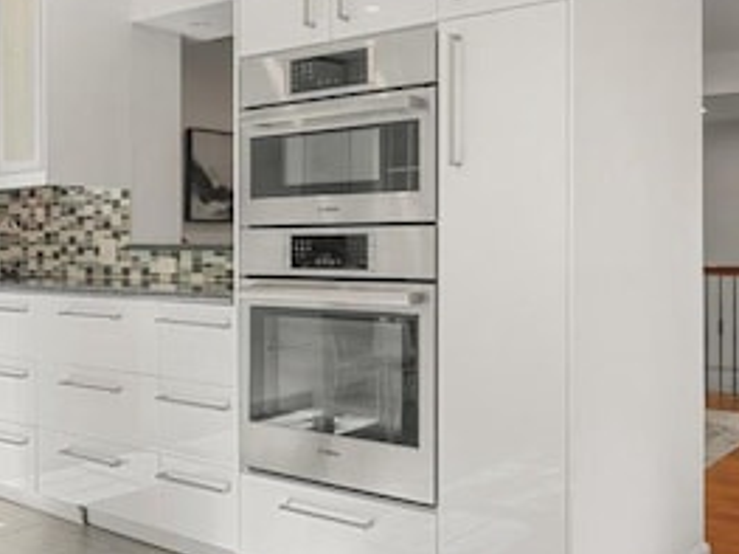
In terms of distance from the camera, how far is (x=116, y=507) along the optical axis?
3.33 metres

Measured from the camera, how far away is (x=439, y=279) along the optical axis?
2.25 metres

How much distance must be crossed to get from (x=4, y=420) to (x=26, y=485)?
0.29 m

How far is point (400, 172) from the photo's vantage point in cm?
234

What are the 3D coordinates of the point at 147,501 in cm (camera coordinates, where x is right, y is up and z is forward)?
(-76, -80, 319)

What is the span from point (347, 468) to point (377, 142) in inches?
38.1

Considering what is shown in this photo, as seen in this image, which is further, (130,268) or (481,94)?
(130,268)

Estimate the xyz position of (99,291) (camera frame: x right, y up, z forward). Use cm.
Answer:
(-99, -5, 339)

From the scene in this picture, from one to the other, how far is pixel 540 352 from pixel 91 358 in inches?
78.1

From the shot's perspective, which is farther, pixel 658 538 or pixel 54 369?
pixel 54 369

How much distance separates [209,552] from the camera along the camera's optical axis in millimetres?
3001

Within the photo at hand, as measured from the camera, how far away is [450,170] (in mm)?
2201

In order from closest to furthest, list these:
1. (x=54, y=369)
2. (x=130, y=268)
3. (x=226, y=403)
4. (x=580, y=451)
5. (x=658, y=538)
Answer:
1. (x=580, y=451)
2. (x=658, y=538)
3. (x=226, y=403)
4. (x=54, y=369)
5. (x=130, y=268)

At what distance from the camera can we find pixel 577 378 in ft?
6.52

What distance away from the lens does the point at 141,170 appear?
440cm

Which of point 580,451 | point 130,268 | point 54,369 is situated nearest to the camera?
point 580,451

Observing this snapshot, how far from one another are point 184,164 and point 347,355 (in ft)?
7.93

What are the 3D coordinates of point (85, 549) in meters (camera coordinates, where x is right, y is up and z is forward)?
(-0.98, -0.98, 3.26)

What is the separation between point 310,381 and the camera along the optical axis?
261cm

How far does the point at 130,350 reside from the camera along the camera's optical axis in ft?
10.6

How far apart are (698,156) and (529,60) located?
0.95 m

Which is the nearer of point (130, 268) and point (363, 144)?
point (363, 144)

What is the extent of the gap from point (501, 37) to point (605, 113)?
341mm
